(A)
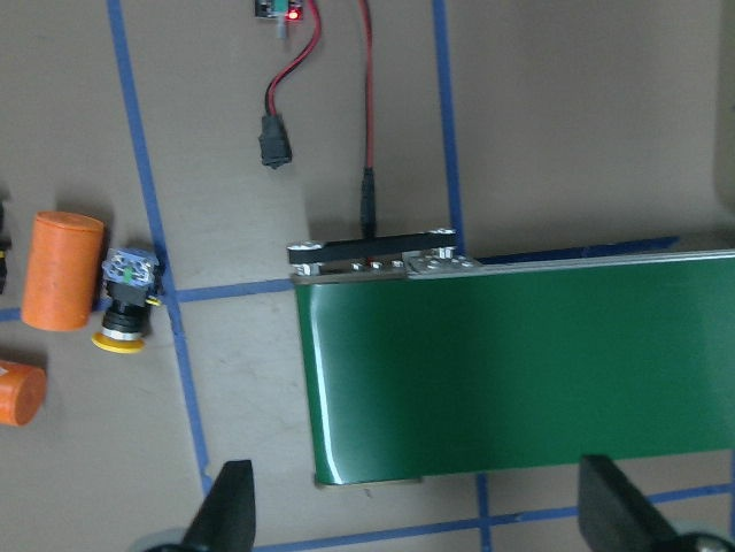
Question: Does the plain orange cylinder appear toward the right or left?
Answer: left

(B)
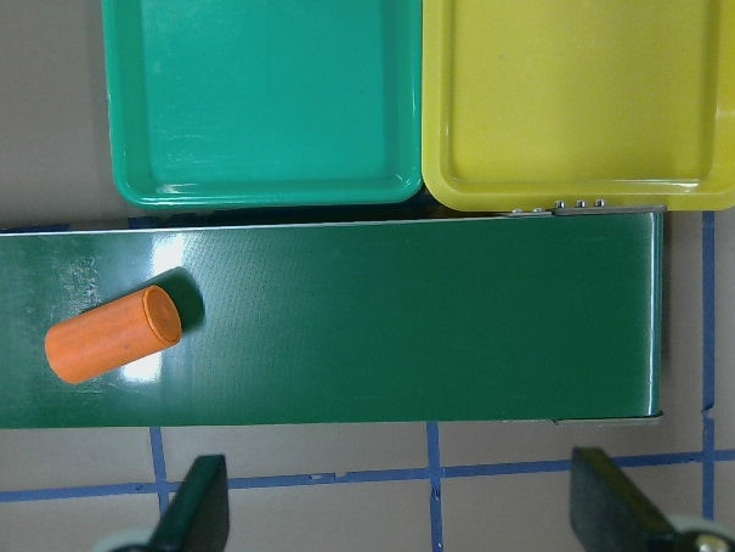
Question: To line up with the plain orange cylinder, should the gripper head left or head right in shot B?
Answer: left

